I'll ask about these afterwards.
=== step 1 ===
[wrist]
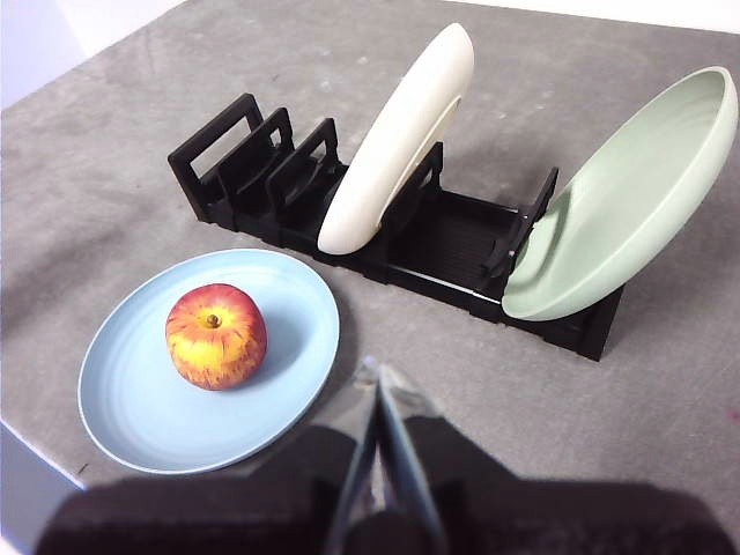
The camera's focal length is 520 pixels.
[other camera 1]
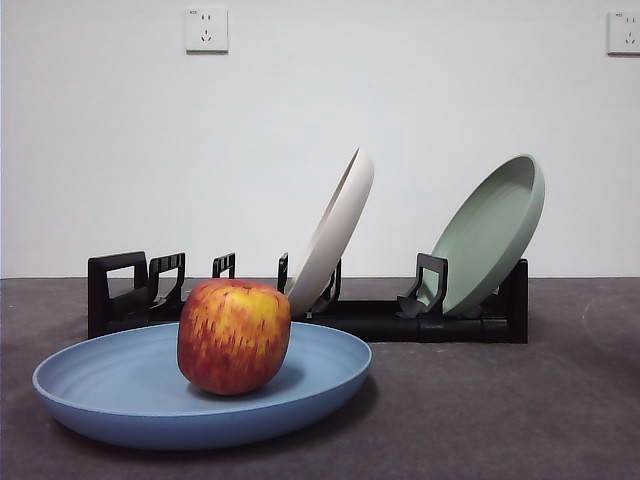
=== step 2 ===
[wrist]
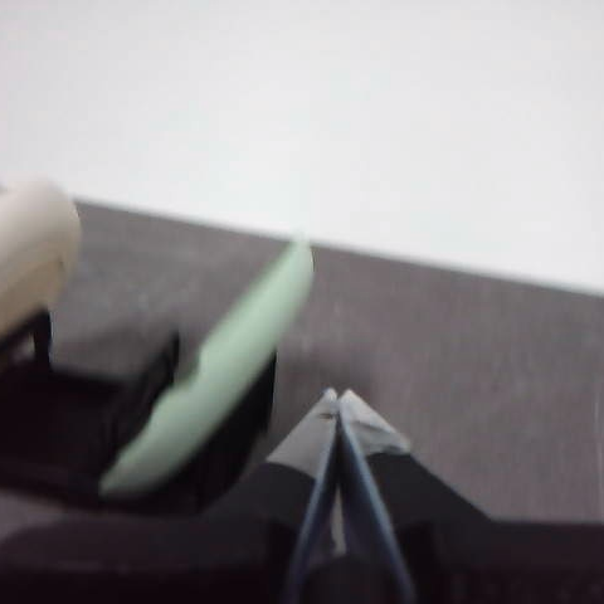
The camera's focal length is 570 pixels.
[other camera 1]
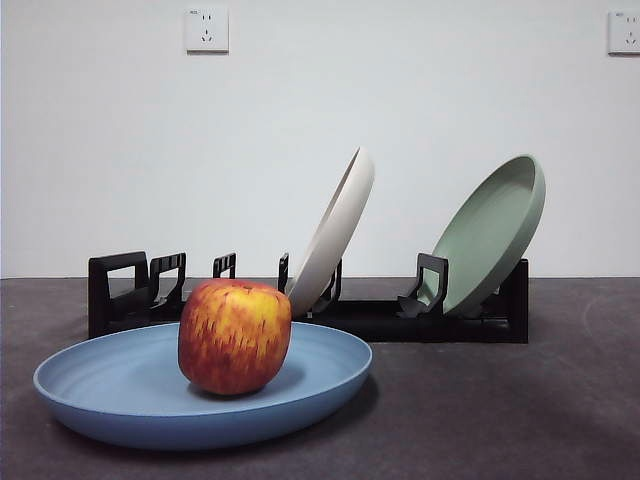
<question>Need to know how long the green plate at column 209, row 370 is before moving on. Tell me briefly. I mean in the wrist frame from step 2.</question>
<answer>My estimate is 16.4 cm.</answer>
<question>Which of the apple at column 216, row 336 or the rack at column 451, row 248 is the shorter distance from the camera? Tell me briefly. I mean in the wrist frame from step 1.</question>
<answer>The apple.</answer>
